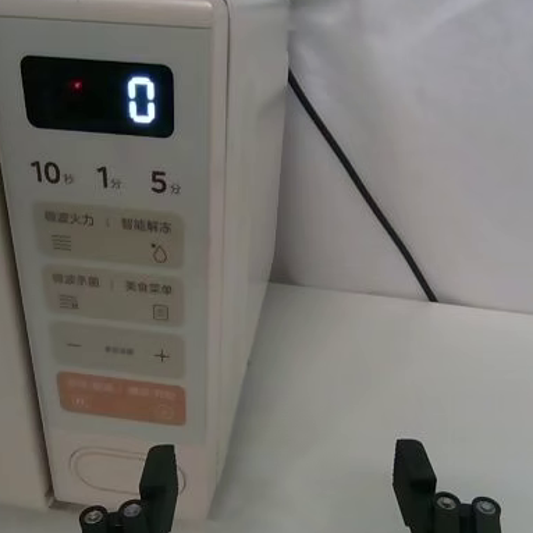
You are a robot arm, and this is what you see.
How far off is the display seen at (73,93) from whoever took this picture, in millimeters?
About 185 mm
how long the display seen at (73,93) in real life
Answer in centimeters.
About 5.2 cm
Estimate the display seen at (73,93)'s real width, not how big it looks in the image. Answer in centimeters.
About 2.3 cm
